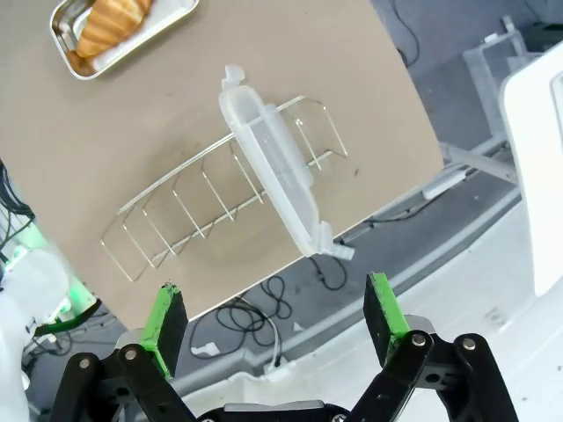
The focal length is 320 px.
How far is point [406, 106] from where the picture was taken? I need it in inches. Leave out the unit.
16.2

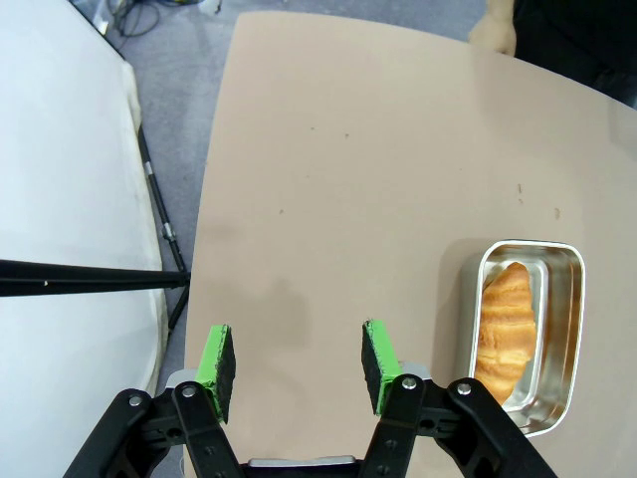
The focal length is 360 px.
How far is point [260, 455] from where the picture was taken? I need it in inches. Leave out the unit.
12.2

